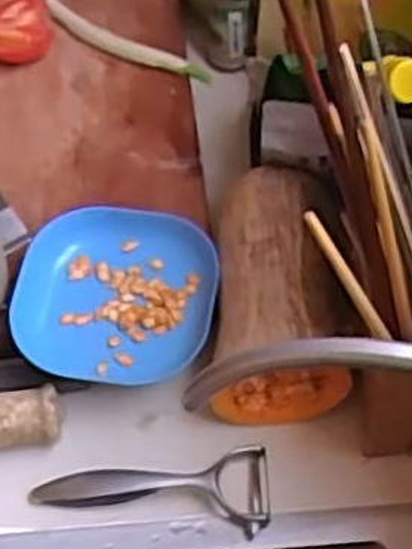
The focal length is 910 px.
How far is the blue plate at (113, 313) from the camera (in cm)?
60.3
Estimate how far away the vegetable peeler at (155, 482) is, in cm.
57.3
